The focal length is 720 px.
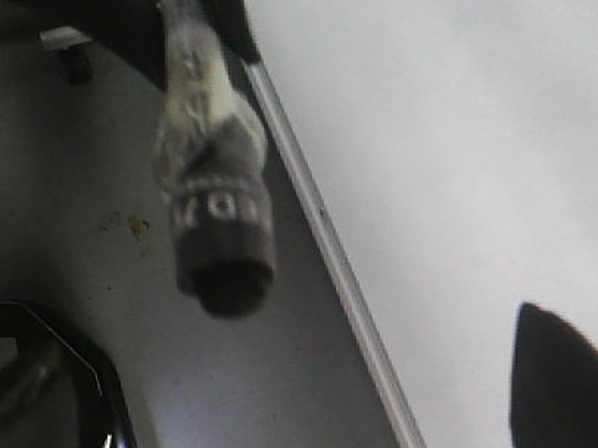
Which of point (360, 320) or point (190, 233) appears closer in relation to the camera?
point (190, 233)

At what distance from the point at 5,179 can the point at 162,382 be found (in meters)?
0.402

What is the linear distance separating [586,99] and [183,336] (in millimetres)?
848

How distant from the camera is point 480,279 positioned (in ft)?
1.187

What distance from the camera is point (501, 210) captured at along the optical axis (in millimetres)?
354

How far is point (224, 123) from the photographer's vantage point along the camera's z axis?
16.5 centimetres

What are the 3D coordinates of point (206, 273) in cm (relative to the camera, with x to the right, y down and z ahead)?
(-1.9, 1.0, 14.9)

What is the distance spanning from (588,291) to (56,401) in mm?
275

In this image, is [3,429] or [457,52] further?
[457,52]

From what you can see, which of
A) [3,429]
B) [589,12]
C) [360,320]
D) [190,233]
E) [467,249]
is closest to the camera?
[3,429]

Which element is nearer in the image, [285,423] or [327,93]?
[327,93]

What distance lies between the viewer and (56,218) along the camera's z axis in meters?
1.117

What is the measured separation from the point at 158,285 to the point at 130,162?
20.8cm

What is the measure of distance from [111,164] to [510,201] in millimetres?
906

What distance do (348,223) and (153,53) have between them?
24.0 cm

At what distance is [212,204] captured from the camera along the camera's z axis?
5.89 inches

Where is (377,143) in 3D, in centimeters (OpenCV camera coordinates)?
(4.4, -4.5, 40.4)

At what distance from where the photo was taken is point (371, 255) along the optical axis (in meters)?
0.408

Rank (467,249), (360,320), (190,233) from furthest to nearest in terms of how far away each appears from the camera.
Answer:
(360,320) → (467,249) → (190,233)

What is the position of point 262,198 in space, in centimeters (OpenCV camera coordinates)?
(-0.8, -0.6, 16.0)

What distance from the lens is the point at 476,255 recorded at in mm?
363

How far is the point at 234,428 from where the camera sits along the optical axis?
3.462 feet

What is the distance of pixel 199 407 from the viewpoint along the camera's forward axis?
1.058 metres
